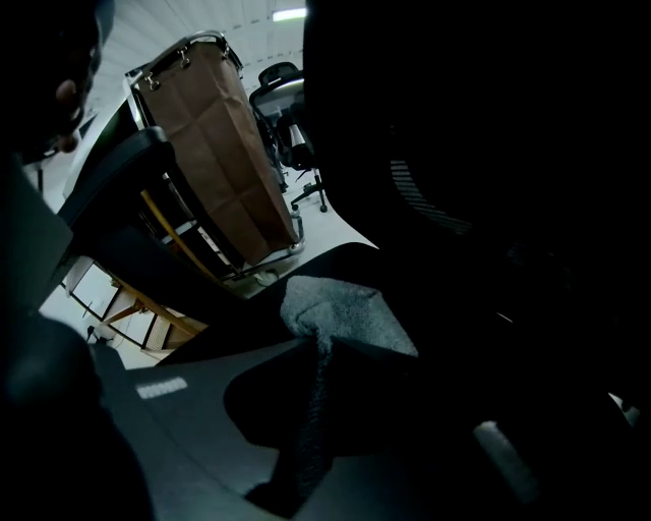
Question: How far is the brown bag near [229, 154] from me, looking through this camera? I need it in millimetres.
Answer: Close to 401 mm.

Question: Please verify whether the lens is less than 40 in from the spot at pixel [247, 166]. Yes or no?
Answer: yes

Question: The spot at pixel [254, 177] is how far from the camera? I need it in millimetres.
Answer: Approximately 471 mm.

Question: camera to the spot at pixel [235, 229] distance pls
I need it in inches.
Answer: About 21.8 in.

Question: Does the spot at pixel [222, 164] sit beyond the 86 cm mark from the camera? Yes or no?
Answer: no

